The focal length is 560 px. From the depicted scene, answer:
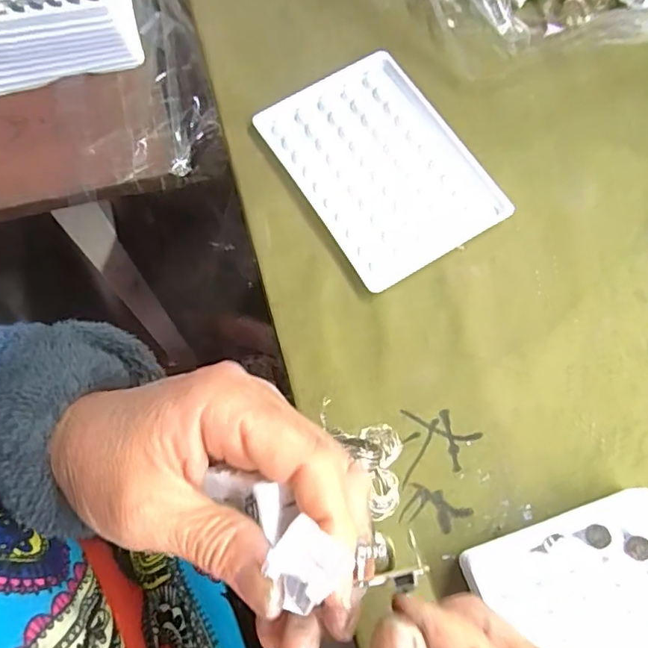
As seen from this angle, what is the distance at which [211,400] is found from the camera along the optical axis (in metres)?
0.179

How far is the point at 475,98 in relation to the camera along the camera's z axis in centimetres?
35.2

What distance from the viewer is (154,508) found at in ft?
0.573

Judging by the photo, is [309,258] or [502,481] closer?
[502,481]

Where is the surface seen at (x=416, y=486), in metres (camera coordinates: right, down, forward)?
(0.046, 0.081, 0.276)

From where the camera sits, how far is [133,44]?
0.386m

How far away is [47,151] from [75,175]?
0.029 metres

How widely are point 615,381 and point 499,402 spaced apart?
2.45 inches

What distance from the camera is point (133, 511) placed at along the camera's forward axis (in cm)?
17.4

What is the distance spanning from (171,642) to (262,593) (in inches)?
6.56

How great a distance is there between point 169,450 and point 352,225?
0.592ft

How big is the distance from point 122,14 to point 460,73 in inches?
8.55

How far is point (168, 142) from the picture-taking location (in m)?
0.387

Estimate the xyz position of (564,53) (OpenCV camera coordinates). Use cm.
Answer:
(14.5, -16.3, 35.3)

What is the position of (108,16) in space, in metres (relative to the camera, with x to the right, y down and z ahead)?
(-0.134, -0.190, 0.354)

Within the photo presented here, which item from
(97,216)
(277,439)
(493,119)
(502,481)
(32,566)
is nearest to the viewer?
(277,439)

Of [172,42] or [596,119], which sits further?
[172,42]

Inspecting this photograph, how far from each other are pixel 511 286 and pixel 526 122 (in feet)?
0.354

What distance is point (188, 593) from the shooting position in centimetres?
34.4

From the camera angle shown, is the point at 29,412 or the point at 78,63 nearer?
the point at 29,412

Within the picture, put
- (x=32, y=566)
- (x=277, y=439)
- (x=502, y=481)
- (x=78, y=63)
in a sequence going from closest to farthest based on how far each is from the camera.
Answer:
(x=277, y=439)
(x=32, y=566)
(x=502, y=481)
(x=78, y=63)

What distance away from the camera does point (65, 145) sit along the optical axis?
38.3 cm

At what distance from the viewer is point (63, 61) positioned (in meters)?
0.379
